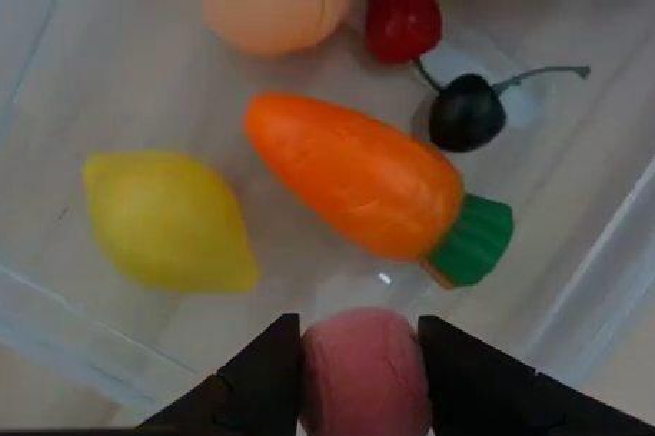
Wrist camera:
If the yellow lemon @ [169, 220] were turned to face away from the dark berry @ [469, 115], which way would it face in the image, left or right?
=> left
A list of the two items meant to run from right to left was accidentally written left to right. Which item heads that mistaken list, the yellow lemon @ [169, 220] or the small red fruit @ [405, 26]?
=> the yellow lemon
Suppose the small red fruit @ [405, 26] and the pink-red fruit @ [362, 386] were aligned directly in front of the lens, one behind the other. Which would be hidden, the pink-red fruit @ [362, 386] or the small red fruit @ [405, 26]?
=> the small red fruit
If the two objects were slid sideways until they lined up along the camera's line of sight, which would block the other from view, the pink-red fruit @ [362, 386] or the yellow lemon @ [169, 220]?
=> the pink-red fruit
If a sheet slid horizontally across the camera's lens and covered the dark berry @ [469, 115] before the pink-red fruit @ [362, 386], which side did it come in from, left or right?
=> right
